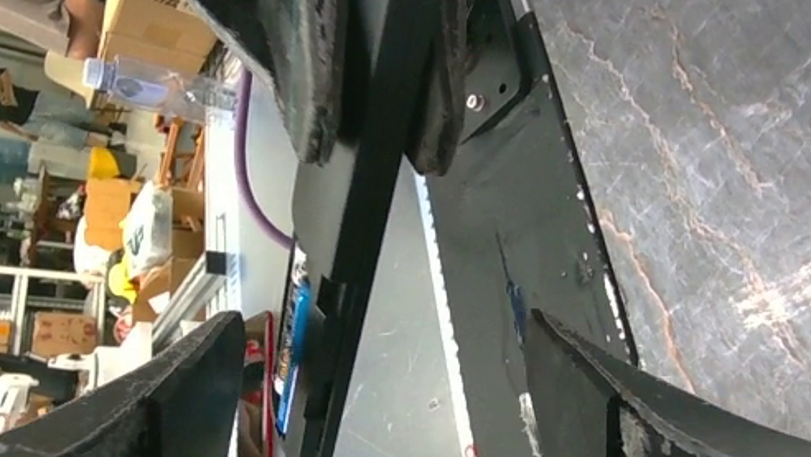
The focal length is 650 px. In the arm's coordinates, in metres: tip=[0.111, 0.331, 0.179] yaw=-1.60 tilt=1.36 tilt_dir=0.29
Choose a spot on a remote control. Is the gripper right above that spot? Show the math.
Remote control: at (378, 144)
Spot straight below the gripper: (381, 322)
Offset right in the image ≈ 0.043 m
Offset up in the image ≈ 0.020 m
Image right, in the arm's axes = (cos(yaw), sin(yaw)) = (cos(-1.60), sin(-1.60)) = (-0.029, -1.000)
Image up, in the arm's axes = (-sin(yaw), cos(yaw)) = (1.000, -0.029)
Move = offset right · image right + offset up · image up = 0.043 · (-0.029, -1.000) + 0.020 · (1.000, -0.029) = (0.019, -0.044) m
Goal = tip + move = (0.111, 0.331) + (0.019, -0.044) = (0.130, 0.287) m
Distance to move = √(0.019² + (-0.044)²) = 0.048 m
Lined up (within 0.02 m)? 0.048 ≥ 0.02, so no
